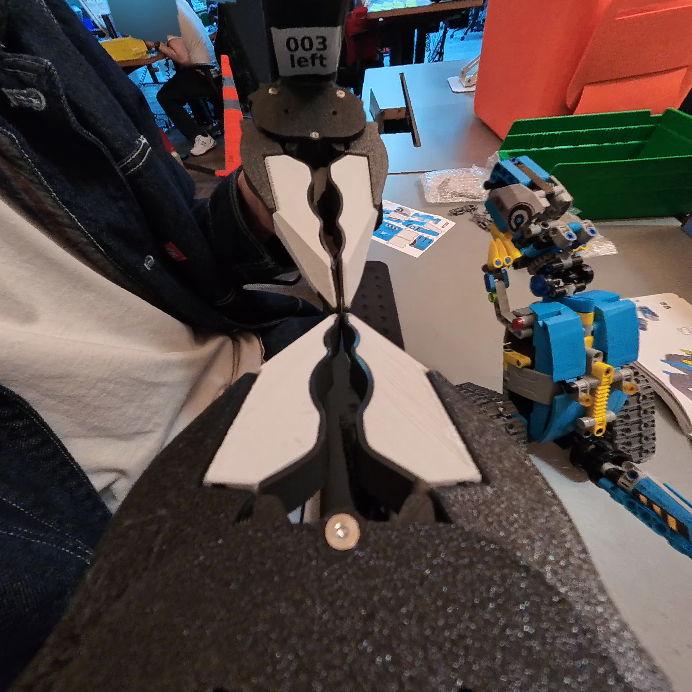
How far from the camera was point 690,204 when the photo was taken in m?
0.48

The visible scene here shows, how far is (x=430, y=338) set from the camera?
38.6 cm

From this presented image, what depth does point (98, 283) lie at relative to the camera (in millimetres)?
251

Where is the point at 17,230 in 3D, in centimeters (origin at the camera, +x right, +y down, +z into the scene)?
(-22.4, -7.9, 19.8)

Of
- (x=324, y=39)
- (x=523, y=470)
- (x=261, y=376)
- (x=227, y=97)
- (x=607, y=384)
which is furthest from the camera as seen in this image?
(x=227, y=97)

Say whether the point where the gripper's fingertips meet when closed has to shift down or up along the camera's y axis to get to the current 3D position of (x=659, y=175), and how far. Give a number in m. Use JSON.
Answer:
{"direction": "up", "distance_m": 0.247}

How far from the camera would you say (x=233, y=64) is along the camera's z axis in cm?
100.8

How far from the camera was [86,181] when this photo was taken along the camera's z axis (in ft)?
0.77

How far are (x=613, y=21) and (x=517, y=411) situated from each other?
682 millimetres

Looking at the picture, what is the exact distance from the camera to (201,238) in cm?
32.7

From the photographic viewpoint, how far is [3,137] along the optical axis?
182 mm

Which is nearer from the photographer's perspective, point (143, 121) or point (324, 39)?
point (324, 39)

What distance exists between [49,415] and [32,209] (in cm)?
15.2

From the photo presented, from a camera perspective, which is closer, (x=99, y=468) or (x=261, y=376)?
(x=261, y=376)

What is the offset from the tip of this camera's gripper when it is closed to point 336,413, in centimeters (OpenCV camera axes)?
(-0.9, 8.5, 14.7)

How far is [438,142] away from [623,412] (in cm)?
82.4

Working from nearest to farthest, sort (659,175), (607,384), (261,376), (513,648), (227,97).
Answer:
(513,648), (261,376), (607,384), (659,175), (227,97)

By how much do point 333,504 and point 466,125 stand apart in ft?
3.46

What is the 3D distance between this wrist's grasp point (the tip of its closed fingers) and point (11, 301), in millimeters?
238

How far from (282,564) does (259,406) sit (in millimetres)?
42

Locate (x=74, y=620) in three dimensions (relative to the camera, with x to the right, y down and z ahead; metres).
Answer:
(-0.042, 0.042, 0.045)

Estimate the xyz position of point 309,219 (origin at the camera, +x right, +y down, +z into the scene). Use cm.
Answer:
(-2.0, -7.0, 16.1)

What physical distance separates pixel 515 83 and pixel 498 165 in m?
0.67

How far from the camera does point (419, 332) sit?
1.287 feet

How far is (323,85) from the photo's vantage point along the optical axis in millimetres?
193

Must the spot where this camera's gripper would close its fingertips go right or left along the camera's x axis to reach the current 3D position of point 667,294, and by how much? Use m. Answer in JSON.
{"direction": "right", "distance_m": 0.438}
